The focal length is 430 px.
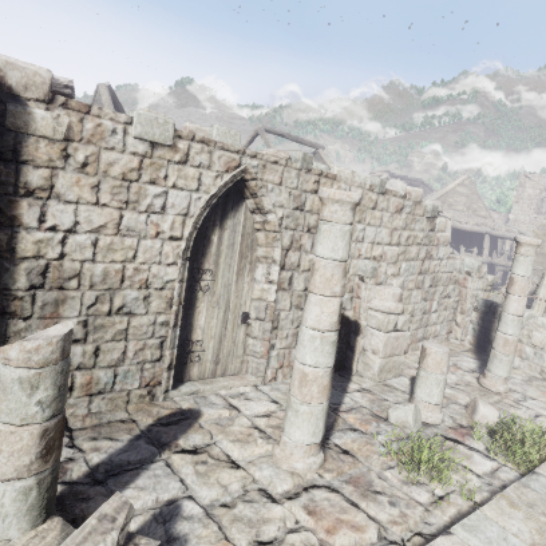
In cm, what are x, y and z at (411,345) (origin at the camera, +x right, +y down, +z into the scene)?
(411, 212, 1249)

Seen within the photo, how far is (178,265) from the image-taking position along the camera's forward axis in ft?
24.2

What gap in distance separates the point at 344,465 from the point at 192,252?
4.25m

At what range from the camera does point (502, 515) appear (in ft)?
17.5

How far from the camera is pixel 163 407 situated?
7603 millimetres

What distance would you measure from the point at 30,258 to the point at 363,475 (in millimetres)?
5512

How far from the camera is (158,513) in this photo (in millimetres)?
5299

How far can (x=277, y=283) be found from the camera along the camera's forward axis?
868 centimetres

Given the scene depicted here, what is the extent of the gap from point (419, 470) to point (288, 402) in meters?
2.39

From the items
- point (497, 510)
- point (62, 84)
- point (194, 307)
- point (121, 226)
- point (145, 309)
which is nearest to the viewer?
point (497, 510)

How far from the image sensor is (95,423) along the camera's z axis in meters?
6.90

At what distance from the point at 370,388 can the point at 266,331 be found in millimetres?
2889

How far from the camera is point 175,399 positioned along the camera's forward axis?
7917 mm

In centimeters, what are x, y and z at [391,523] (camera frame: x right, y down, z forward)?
(148, 306, 543)

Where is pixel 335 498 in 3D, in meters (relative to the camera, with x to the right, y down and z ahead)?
(0.84, 2.90, 5.78)

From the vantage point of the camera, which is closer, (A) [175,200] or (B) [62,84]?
(B) [62,84]

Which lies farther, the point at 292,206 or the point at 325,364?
the point at 292,206

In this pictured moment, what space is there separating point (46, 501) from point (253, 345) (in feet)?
16.2

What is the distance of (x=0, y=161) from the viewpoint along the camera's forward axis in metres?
5.62

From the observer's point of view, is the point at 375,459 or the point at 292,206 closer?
the point at 375,459

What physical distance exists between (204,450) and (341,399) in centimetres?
339

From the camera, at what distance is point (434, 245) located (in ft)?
39.2

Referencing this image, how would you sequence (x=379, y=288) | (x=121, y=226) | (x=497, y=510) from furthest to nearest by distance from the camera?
1. (x=379, y=288)
2. (x=121, y=226)
3. (x=497, y=510)
